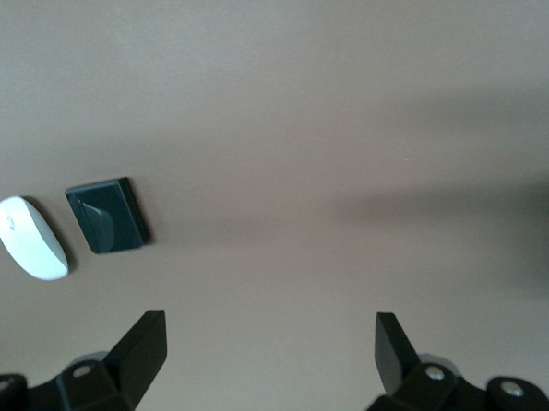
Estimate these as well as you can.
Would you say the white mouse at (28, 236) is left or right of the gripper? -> left
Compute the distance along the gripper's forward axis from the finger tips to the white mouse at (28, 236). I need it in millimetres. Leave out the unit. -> 261
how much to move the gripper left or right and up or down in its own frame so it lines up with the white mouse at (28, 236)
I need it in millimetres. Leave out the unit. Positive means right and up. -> (-309, -24)
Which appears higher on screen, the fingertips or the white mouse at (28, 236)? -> the white mouse at (28, 236)
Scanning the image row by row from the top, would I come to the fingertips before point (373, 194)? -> no
